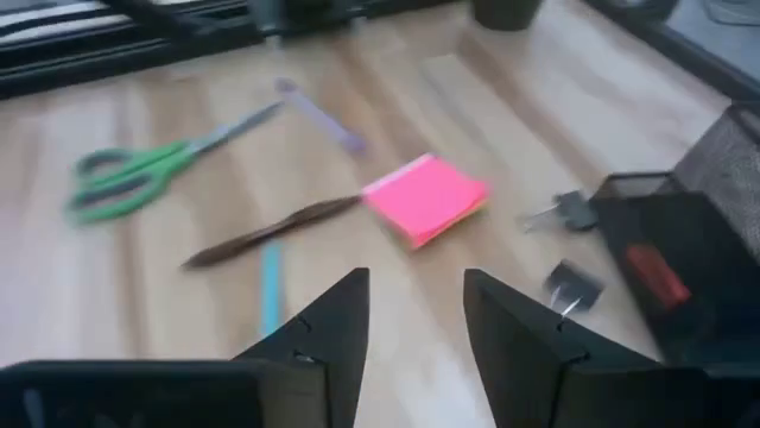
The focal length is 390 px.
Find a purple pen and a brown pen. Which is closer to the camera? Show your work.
Purple pen: at (352, 142), depth ~ 35.9 cm
Brown pen: at (328, 208), depth ~ 31.0 cm
Comparison: 31.0 < 35.9
Closer: brown pen
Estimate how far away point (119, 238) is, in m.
0.296
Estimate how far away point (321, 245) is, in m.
0.295
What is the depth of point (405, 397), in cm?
23.4
